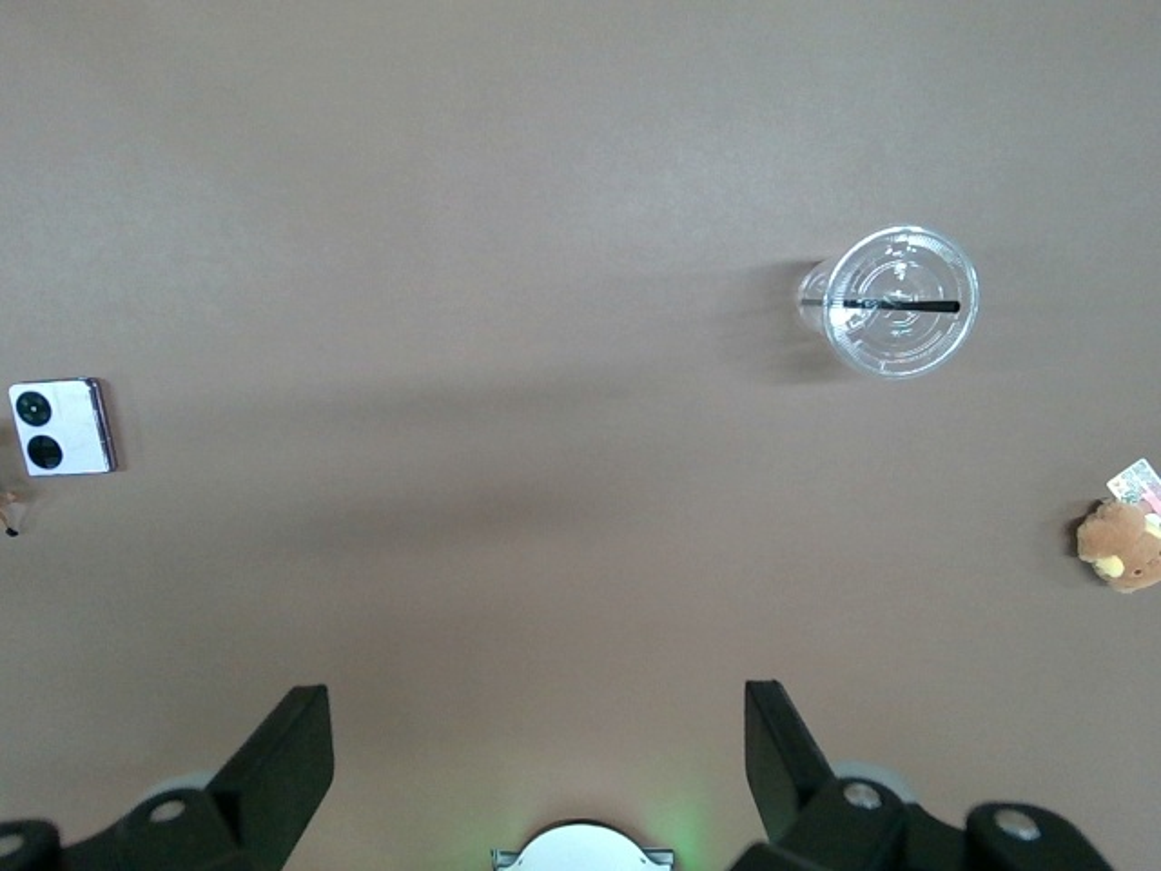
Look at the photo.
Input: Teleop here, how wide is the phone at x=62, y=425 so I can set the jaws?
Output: 8.0 centimeters
